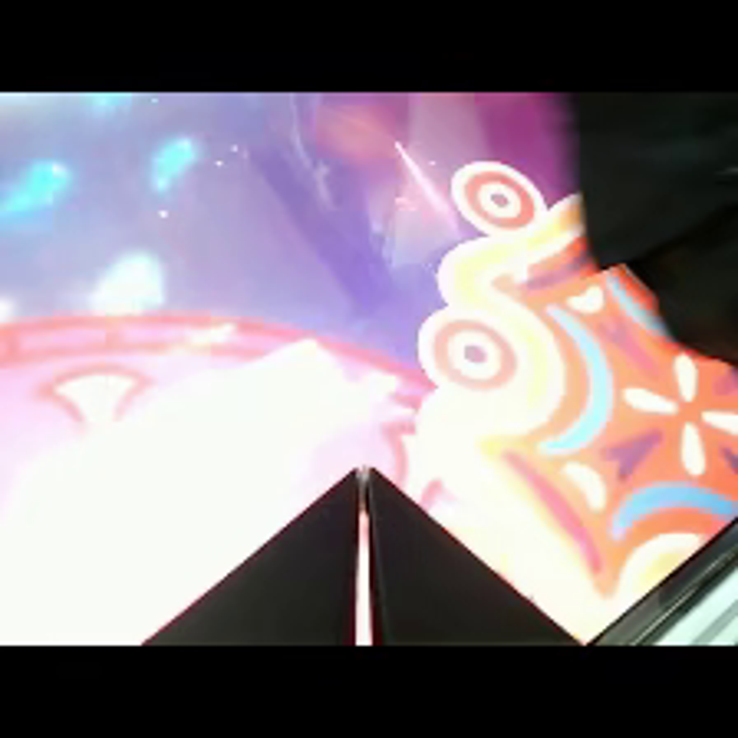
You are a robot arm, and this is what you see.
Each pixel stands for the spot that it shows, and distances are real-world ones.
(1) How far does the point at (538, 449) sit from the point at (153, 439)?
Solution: My estimate is 270mm.
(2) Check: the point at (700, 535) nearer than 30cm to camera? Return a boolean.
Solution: False
